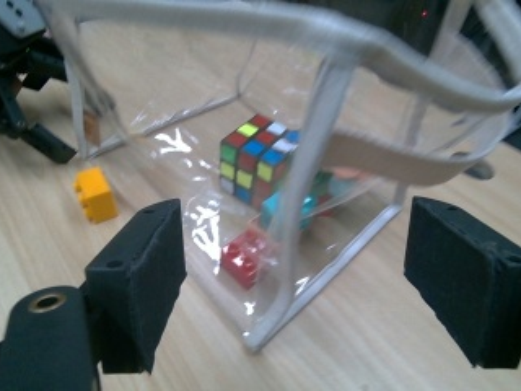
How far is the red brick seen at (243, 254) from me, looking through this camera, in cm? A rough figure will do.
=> Around 26 cm
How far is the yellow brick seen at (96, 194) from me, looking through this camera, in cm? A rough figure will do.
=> Around 27 cm
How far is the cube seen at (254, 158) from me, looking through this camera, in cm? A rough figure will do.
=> Around 28 cm
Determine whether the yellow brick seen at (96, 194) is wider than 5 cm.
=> Nope
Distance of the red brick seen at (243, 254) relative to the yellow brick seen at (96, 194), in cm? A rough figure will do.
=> Around 12 cm
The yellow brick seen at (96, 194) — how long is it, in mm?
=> Around 44 mm
